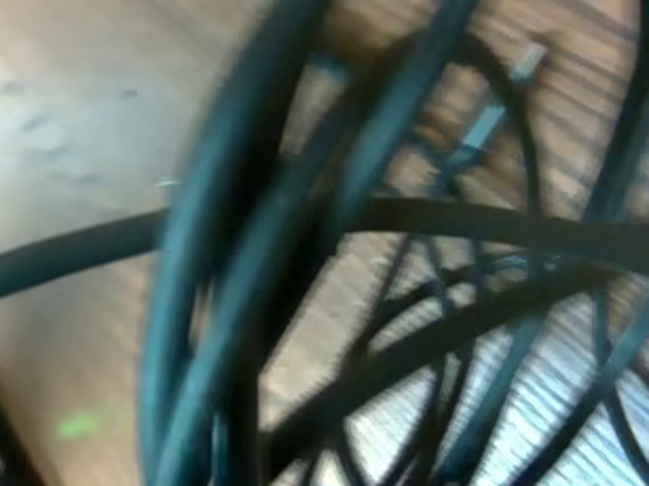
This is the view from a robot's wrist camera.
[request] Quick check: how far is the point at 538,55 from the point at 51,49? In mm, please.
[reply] roughly 251mm
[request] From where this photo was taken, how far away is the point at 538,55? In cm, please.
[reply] roughly 17.4cm
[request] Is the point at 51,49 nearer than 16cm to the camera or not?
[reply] no
